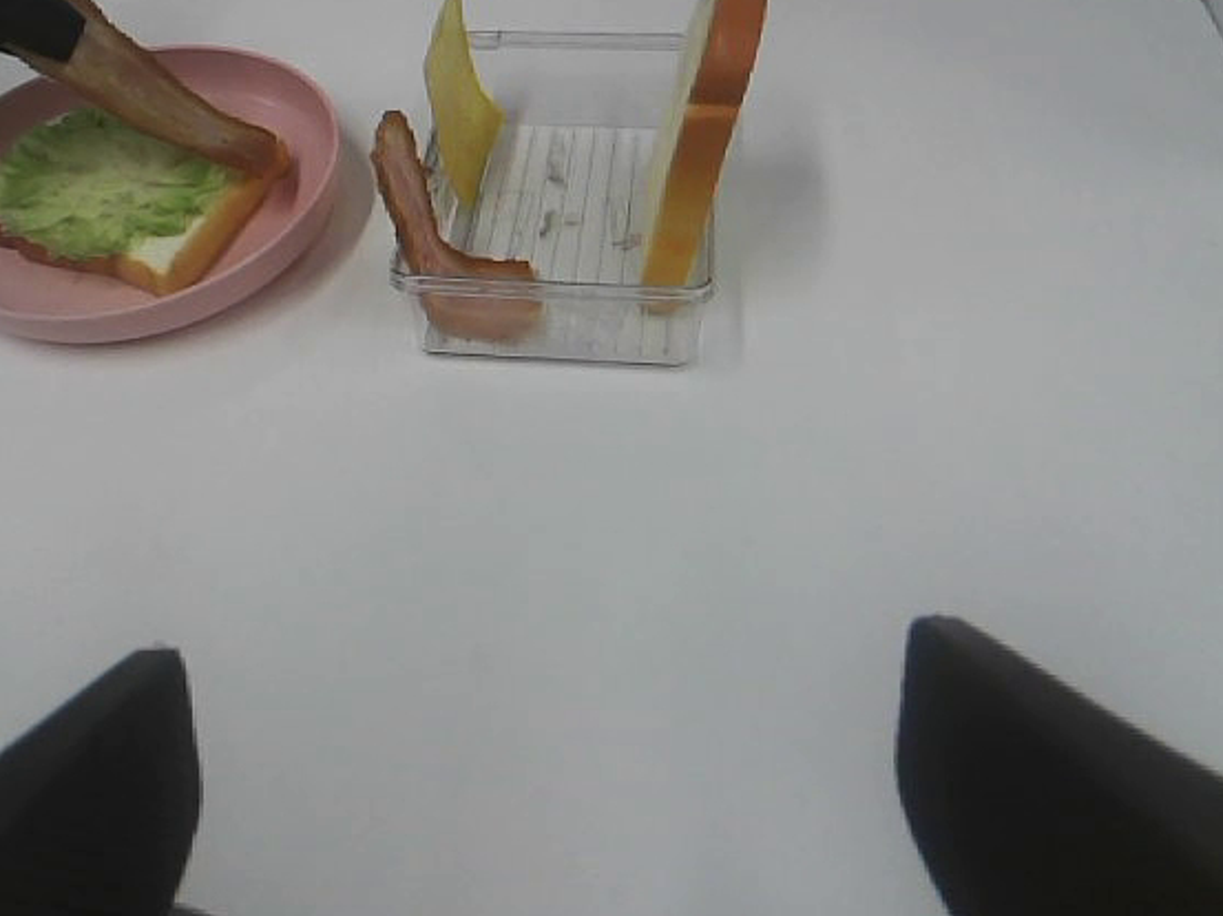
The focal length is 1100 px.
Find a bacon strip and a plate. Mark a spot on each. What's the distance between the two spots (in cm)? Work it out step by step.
Bacon strip: at (113, 74), depth ≈ 48.3 cm
Plate: at (29, 297), depth ≈ 51.5 cm
Difference in the image plane ≈ 10.6 cm
Depth difference = 51.5 - 48.3 = 3.2 cm
Straight-line distance = sqrt(difference in the image plane^2 + depth difference^2) = sqrt(10.6^2 + 3.2^2) = 11.1 cm
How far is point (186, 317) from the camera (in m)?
0.491
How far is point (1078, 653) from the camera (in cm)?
38.1
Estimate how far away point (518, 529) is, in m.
0.427
